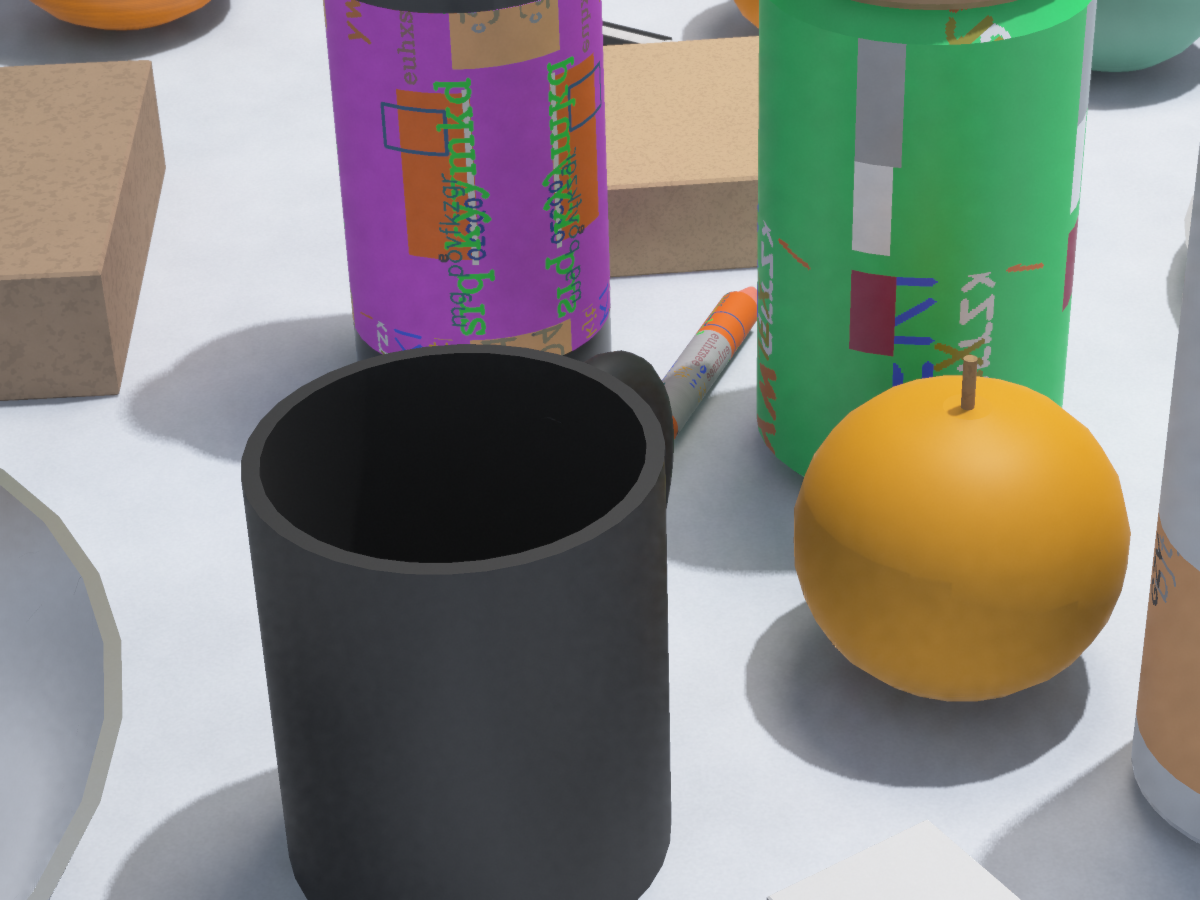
Operator: Is the mug at pixel (469, 664) nearer to the camera than pixel (1133, 209), or the other way round?
Robot: Going with the mug at pixel (469, 664).
Operator: Report the depth value at pixel (496, 601). No need to be exact.
Robot: I'd say 379 mm.
Operator: From the mug at pixel (469, 664), how far is pixel (1019, 465)? No need to be exact.
Robot: About 115 mm, straight-line.
Operator: Find the distance between pixel (337, 534) and the camera. No need to be exact.
Robot: Estimated at 438 mm.
Operator: In this picture, how far from the camera is pixel (1117, 591)? No need to be exact.
Robot: About 457 mm.
Operator: How far back from the lens is pixel (443, 166)? No need to be exact.
Robot: Estimated at 524 mm.
Operator: Find the distance between pixel (496, 601) and pixel (1133, 209). No need to be exact.
Robot: That's roughly 314 mm.
Operator: i need the depth for pixel (1019, 465)
No need to be exact.
Robot: Around 443 mm.
